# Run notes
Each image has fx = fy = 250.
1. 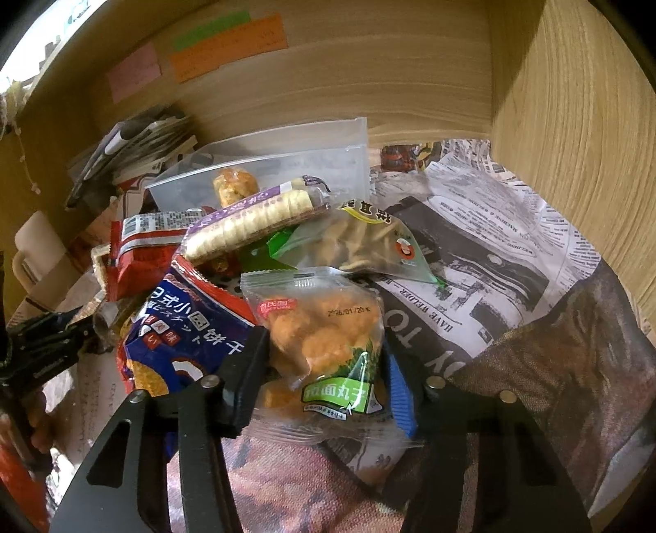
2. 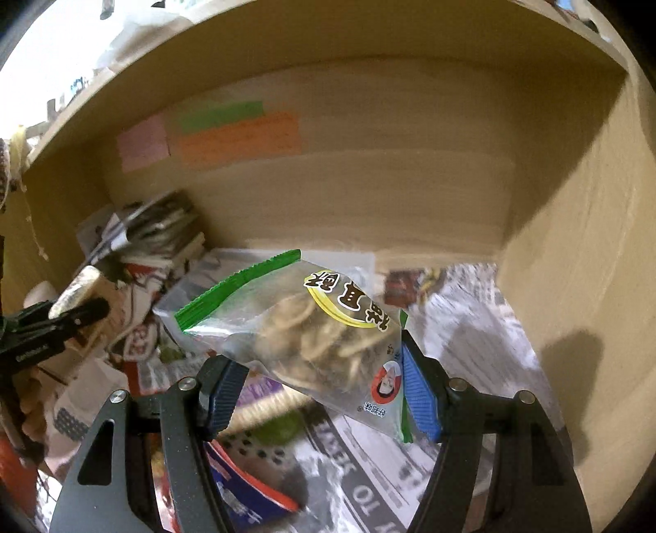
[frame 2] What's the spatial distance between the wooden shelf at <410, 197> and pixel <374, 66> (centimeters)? roughly 19.1 centimetres
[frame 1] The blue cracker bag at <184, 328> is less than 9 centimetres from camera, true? no
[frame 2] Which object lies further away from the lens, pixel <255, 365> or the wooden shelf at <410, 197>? Looks like the wooden shelf at <410, 197>.
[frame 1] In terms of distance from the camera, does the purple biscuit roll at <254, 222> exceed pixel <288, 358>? yes
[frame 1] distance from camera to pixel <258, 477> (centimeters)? 9.0 centimetres, roughly.
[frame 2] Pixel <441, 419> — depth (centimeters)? Close to 6.1 centimetres.
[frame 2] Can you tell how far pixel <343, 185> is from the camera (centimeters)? Estimated at 34.5 centimetres.
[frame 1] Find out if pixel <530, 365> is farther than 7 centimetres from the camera yes
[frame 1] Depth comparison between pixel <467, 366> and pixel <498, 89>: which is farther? Pixel <498, 89> is the more distant one.
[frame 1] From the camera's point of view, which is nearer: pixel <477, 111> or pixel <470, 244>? That would be pixel <470, 244>.
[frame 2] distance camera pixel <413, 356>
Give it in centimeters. Roughly 9.2 centimetres from the viewpoint.
